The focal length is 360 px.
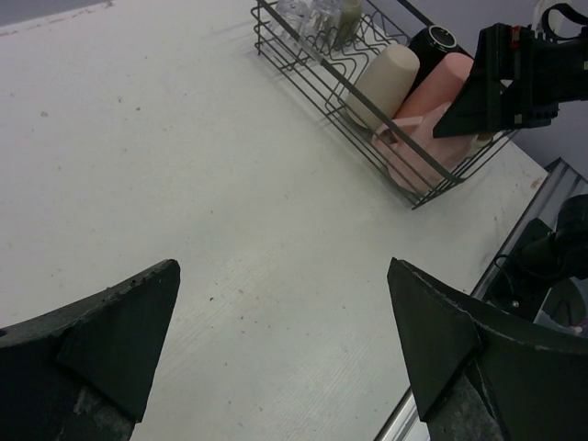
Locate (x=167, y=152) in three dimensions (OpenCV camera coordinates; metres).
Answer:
(-0.170, -0.092, 0.460)

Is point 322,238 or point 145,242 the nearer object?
point 145,242

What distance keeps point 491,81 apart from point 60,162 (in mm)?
476

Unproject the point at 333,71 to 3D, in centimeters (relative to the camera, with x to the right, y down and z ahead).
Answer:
(4.5, -19.9, 46.6)

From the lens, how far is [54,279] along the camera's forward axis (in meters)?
0.356

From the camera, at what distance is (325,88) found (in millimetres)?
602

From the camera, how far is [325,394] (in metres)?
0.381

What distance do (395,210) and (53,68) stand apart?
504 mm

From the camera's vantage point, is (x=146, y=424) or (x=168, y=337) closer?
(x=146, y=424)

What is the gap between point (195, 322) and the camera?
0.376m

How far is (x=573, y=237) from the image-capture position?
433 mm

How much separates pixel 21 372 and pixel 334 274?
0.395 meters

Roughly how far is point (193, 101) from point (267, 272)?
0.272 metres

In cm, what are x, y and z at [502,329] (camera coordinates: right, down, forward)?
(4.7, 2.4, 8.2)

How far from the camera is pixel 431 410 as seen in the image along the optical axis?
0.110m

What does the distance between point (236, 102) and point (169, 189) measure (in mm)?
180

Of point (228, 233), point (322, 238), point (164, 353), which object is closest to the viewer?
point (164, 353)

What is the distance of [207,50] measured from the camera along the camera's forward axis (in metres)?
0.564

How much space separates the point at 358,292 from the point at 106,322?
0.377 meters

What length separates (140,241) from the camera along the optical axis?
0.398 meters

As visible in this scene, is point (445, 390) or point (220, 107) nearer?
point (445, 390)

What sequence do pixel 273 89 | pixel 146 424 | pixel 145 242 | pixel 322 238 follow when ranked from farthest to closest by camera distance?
pixel 273 89 > pixel 322 238 > pixel 145 242 > pixel 146 424

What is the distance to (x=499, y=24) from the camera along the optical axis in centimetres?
33.4
